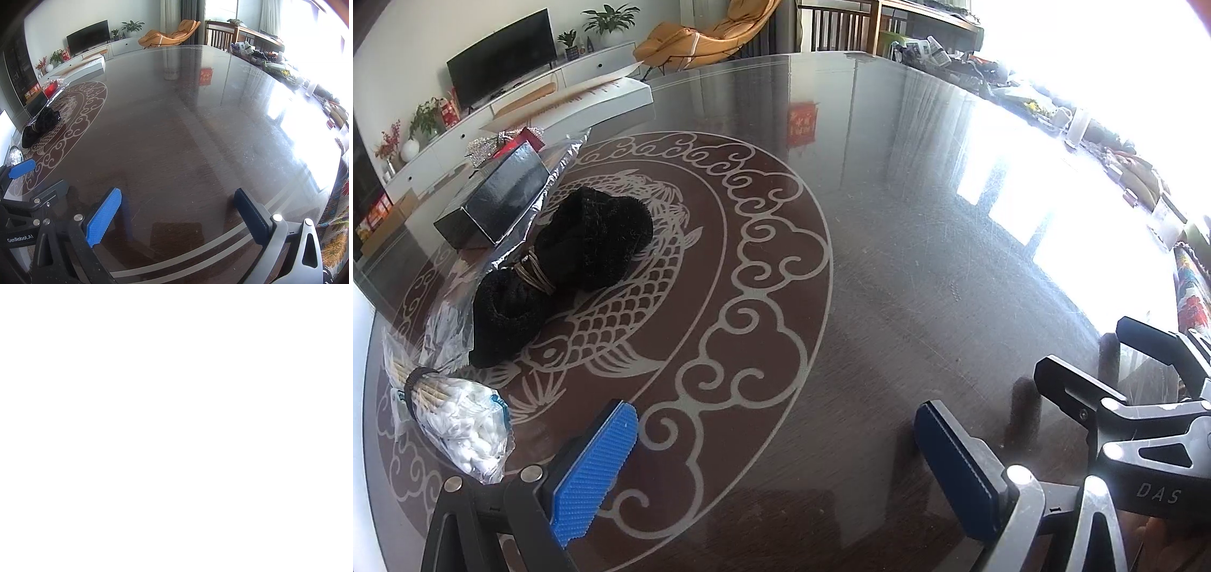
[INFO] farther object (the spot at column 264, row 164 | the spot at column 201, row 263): The spot at column 264, row 164.
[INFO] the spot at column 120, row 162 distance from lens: 0.134 m.
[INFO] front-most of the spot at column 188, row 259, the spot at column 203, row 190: The spot at column 188, row 259.
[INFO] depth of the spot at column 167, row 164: 0.134 m.
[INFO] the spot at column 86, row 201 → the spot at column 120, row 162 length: 0.057 m.
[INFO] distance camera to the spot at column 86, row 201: 0.107 m.
